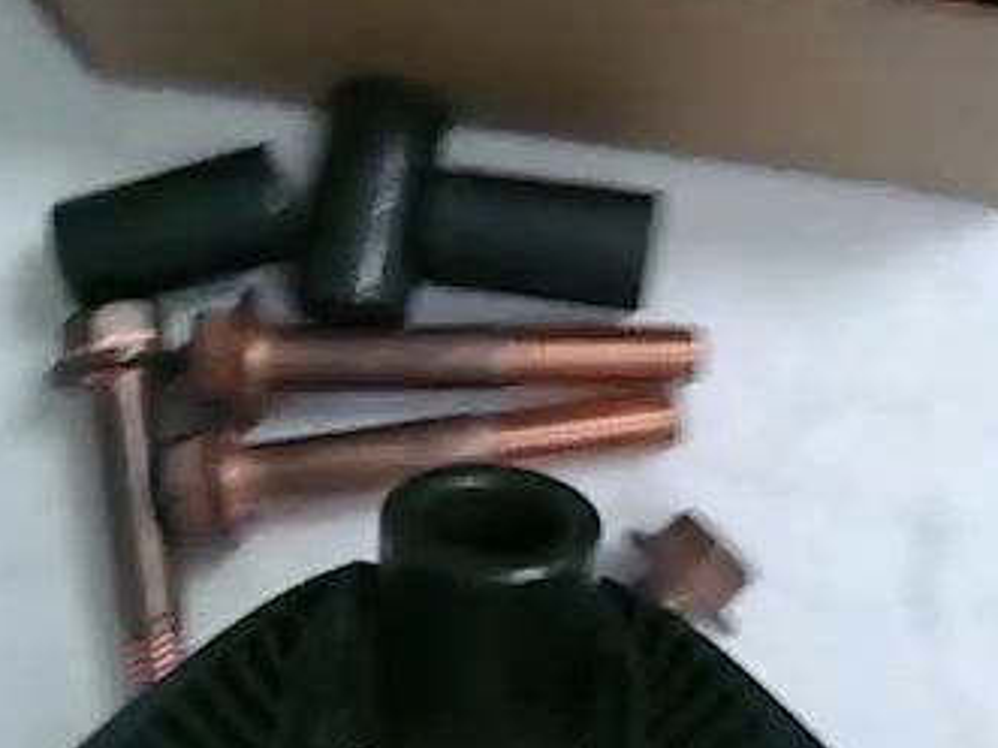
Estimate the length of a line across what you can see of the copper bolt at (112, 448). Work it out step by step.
Real size ≈ 5.6 cm
Edges: (103, 307), (128, 671)
Size in pixels = √((128 − 103)² + (671 − 307)²) = 365 px
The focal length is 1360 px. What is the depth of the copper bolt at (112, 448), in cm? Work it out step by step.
Depth = focal length × real size ÷ size in pixels = 1360 × 5.6 ÷ 365 = 20.9 cm
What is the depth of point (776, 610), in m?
0.207
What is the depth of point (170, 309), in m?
0.221
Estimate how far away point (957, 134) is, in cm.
20.1
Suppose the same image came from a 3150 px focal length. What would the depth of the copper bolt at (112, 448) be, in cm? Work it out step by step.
Depth = focal length × real size ÷ size in pixels = 3150 × 5.6 ÷ 365 = 48.3 cm
